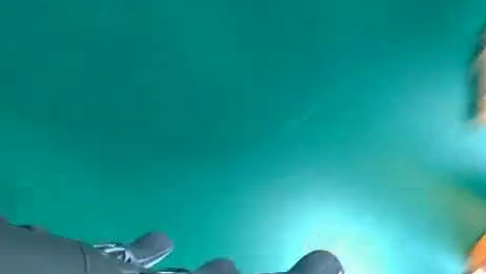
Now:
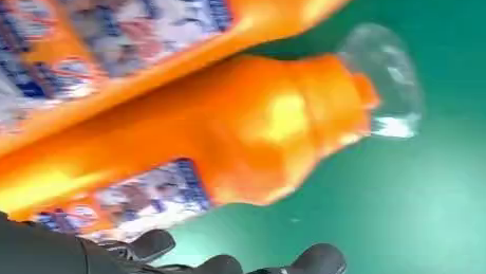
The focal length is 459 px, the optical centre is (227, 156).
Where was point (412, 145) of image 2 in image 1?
hidden
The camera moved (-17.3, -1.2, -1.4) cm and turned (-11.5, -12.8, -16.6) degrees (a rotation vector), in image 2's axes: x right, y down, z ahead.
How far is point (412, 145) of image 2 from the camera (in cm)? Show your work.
In image 1: hidden, so can't triangulate
Estimated depth ≈ 32.7 cm
